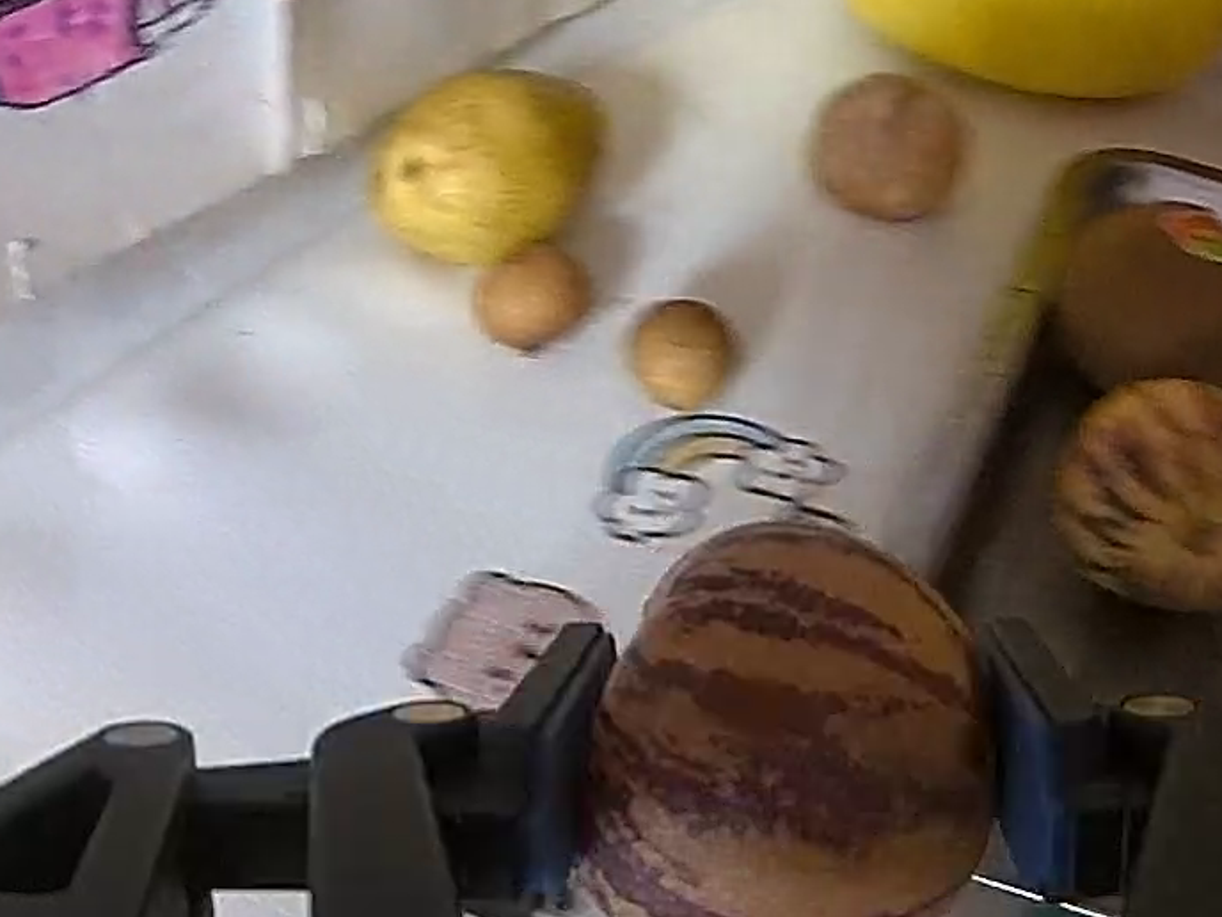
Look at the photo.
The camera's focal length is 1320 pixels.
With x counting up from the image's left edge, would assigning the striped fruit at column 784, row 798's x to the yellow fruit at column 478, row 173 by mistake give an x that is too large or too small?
too large
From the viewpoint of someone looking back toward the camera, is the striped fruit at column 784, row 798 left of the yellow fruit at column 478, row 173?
yes
